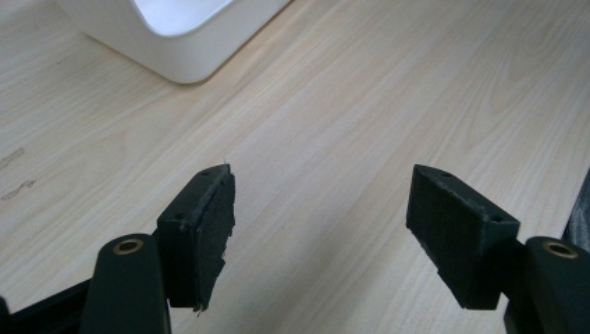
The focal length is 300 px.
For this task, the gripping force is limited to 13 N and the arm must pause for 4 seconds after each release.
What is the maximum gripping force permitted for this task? 13 N.
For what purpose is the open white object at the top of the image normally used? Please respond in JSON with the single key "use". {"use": "holding or storing items"}
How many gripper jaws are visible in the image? Two jaws.
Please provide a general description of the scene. The view looks down at a pale surface with a wood-grain pattern. Part of an object with rounded corners enters from the upper left, and dark gripper parts are visible along the lower edge. Nothing is held between the jaws.
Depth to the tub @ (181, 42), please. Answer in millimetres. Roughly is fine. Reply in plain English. The z-distance from the camera to the tub @ (181, 42) is 179 mm.
